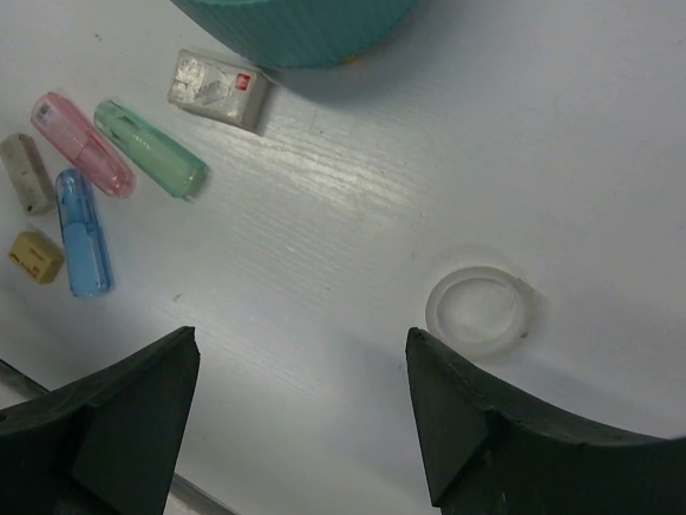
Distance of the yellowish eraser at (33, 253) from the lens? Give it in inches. 12.2 in.
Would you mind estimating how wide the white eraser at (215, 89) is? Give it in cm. 3.1 cm.
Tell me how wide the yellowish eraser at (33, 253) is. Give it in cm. 2.5 cm.
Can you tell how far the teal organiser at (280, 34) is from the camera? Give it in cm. 19.7 cm.
